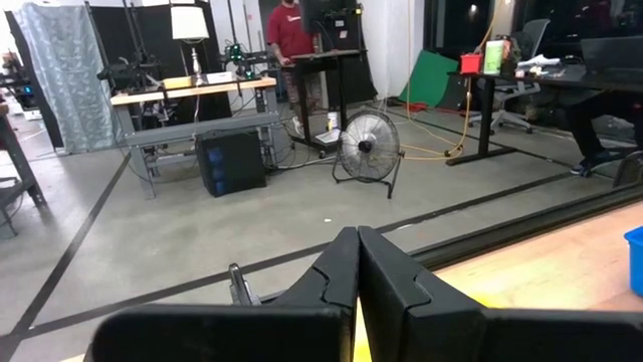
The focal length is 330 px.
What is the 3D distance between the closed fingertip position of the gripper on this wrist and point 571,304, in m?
0.298

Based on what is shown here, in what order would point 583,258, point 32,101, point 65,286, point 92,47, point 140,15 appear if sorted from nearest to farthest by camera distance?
1. point 583,258
2. point 65,286
3. point 140,15
4. point 92,47
5. point 32,101

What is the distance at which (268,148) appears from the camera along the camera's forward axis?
9.515ft

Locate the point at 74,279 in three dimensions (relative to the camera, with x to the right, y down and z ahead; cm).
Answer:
(-135.9, 51.4, 175.1)

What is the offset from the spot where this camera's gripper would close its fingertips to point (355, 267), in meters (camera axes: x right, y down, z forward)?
(-0.003, 0.000, -0.035)

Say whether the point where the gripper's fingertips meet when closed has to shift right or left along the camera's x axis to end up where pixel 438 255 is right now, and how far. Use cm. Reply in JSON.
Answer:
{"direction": "right", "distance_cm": 11.5}

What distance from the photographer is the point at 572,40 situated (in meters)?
3.199

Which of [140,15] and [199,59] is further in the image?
[140,15]

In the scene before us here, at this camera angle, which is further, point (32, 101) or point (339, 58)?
point (32, 101)

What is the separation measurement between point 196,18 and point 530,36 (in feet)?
10.371

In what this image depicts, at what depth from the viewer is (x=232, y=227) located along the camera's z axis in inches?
83.12

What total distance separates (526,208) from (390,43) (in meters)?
3.360

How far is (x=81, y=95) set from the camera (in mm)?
3586

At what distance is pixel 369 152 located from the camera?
91.49 inches

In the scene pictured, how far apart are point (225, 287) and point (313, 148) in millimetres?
2069

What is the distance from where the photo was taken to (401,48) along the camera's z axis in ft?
14.990

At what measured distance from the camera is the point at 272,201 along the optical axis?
2.403 m

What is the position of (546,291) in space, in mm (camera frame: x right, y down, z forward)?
(214, 103, 310)

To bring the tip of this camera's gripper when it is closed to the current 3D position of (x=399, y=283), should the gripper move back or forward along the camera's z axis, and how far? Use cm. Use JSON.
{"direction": "back", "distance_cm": 4.2}

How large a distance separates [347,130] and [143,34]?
217.3 cm

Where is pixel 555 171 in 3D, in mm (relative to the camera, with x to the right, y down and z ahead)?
(1767, -100, 2467)

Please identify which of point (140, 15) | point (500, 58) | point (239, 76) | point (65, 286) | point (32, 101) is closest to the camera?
point (65, 286)

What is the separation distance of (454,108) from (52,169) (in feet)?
15.575

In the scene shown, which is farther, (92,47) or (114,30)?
(92,47)

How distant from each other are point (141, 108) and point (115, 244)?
1.139 metres

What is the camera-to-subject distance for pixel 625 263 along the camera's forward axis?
13.24 inches

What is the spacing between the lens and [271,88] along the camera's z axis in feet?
8.881
